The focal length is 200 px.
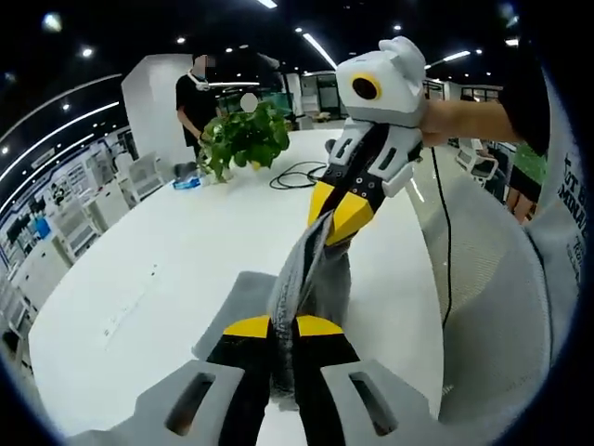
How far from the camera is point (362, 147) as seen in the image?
0.17 m

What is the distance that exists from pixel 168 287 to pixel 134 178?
2501 mm

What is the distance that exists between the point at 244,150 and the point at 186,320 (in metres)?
0.55

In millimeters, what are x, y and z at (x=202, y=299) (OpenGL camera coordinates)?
(-163, -136, -319)

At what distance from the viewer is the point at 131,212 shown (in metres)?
0.75

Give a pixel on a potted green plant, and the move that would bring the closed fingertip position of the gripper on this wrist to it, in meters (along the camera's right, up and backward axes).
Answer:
[243,138], offset (-0.161, 0.349, -0.494)

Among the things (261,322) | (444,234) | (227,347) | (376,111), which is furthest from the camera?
(444,234)

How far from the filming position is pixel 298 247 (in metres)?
0.14

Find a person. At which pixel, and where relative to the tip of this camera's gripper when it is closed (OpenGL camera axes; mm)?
[197,92], offset (-747, 1114, -1051)

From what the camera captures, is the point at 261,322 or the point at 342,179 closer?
the point at 261,322

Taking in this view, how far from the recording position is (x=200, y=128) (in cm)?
124.1

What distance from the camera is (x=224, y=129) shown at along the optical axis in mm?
624

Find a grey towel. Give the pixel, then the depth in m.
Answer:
[311, 280], 0.125 m

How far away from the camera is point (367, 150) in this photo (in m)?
0.17

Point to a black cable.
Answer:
(295, 174)

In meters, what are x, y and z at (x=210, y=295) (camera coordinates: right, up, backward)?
(-0.149, -0.129, -0.325)

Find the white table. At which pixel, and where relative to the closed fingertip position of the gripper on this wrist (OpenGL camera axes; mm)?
(176, 260), offset (-276, -34, -293)

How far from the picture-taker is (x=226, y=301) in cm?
31.2

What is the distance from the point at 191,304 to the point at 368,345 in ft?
1.00

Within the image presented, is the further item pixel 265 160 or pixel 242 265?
pixel 265 160

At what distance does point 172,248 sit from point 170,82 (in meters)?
3.38

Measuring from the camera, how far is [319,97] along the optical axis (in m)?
5.44

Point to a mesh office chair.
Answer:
(492,307)
